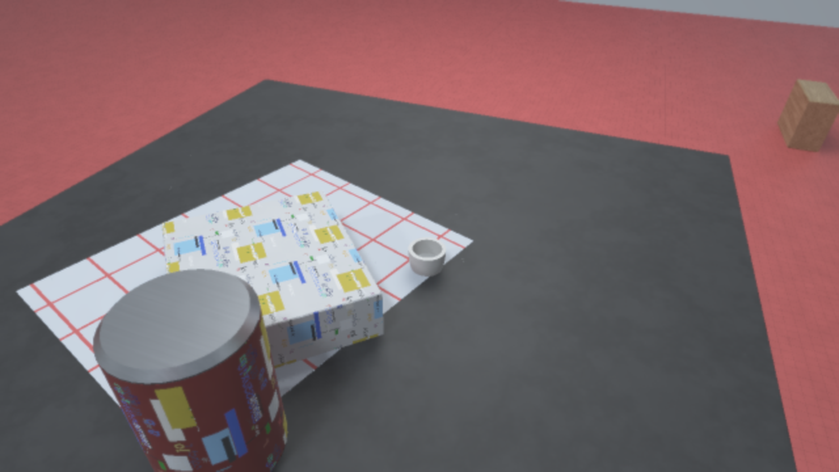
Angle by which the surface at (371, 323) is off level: 90 deg
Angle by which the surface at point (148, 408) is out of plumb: 0 deg
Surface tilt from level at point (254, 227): 0 deg
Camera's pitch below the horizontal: 36 deg
